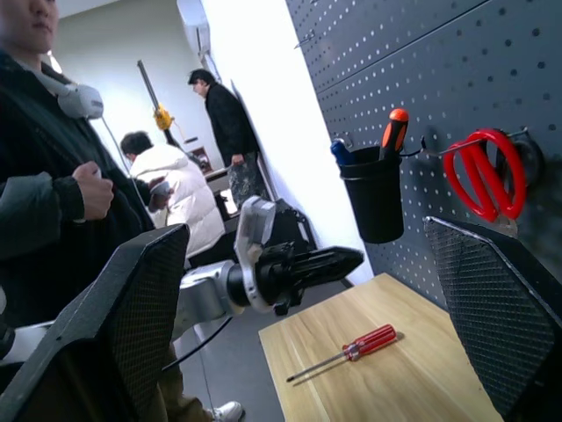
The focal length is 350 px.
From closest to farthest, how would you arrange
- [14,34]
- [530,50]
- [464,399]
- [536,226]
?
[530,50], [536,226], [464,399], [14,34]

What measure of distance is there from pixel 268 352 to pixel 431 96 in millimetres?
496

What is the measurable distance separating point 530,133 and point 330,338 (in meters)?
0.439

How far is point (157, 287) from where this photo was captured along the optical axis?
0.077 meters

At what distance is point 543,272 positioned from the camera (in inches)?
2.63

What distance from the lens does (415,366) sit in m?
0.464

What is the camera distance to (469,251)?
82 millimetres

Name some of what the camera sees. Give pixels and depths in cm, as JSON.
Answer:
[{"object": "screwdriver", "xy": [349, 350], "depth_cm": 52.5}]

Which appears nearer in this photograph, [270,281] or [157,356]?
[157,356]

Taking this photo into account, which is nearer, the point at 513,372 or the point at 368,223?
the point at 513,372

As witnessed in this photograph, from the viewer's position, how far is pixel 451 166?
0.352 metres

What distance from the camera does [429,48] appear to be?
1.183ft

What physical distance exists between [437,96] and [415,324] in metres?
0.357

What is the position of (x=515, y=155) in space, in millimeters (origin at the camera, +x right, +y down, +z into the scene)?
(191, -43, 274)

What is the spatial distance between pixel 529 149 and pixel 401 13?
210 millimetres

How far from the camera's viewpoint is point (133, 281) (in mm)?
67

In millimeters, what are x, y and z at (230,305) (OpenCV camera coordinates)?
(-52, 105, 371)

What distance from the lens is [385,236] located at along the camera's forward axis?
0.462 m
